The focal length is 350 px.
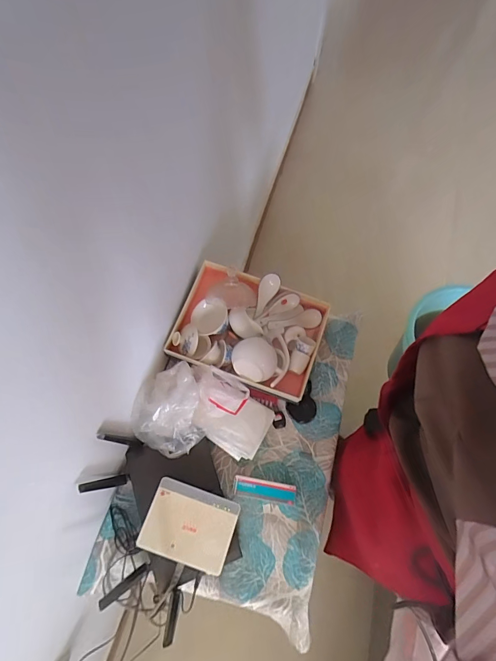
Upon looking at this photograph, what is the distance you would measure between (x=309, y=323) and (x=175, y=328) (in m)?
0.28

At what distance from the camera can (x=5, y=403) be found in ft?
3.51

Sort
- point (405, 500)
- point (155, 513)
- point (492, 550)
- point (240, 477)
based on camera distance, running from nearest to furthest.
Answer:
1. point (492, 550)
2. point (405, 500)
3. point (155, 513)
4. point (240, 477)

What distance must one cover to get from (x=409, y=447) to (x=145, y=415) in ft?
1.40

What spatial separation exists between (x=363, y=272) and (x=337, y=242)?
0.811 feet

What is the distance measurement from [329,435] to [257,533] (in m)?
0.22

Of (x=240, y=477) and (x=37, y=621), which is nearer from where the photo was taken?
(x=240, y=477)

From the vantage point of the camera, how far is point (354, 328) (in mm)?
775

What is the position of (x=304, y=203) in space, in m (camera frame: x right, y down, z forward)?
(0.313, -0.712, 1.946)

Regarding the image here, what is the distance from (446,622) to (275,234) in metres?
1.73

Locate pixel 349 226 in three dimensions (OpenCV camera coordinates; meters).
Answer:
(0.650, -0.662, 2.221)

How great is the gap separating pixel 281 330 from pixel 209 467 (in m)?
0.30

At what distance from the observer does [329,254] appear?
2.14 m

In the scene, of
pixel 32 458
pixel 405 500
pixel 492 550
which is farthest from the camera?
pixel 32 458

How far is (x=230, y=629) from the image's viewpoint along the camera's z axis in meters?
1.01

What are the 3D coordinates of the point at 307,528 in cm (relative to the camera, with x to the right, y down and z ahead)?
(10.6, 35.2, 62.0)

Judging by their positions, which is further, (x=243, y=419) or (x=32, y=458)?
(x=32, y=458)

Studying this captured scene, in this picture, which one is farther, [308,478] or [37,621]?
[37,621]

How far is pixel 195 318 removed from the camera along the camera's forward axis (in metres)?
0.72

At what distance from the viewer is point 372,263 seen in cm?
217.8

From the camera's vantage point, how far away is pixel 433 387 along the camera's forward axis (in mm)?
209

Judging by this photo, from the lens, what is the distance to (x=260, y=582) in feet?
1.94

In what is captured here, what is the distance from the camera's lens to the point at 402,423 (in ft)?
1.09
